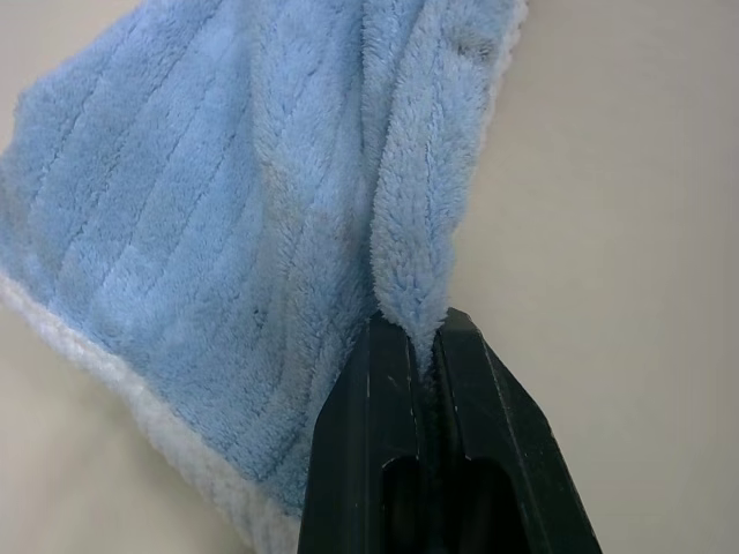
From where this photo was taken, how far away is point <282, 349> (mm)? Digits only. 92
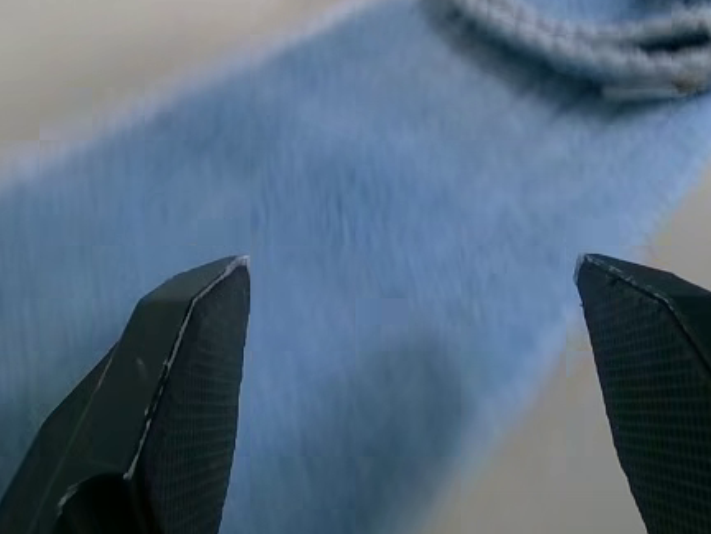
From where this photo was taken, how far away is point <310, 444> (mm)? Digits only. 113
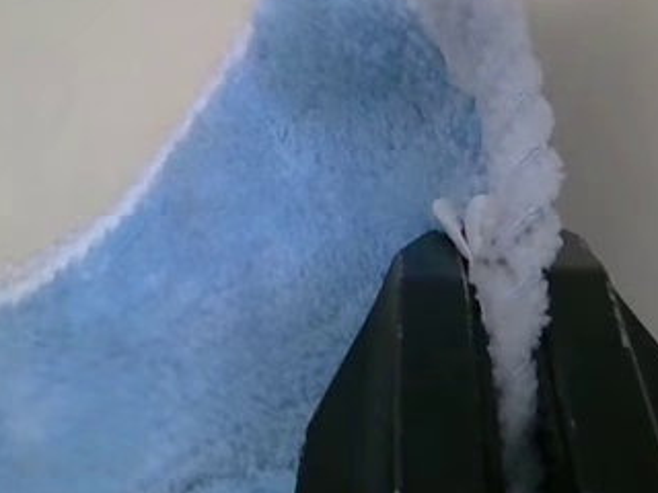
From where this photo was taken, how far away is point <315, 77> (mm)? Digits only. 101
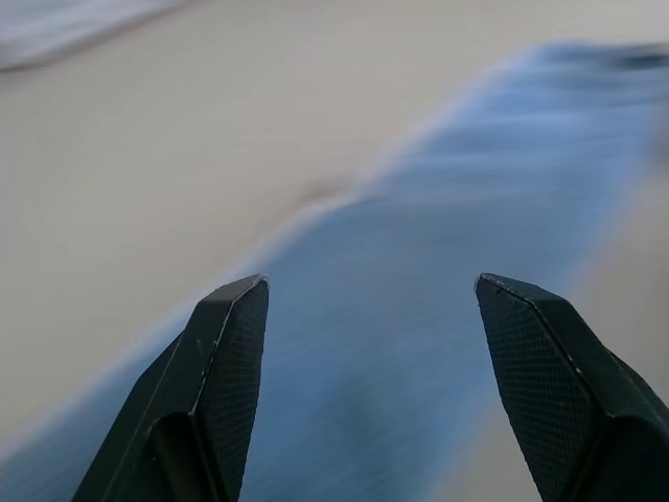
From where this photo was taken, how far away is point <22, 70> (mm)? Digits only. 390
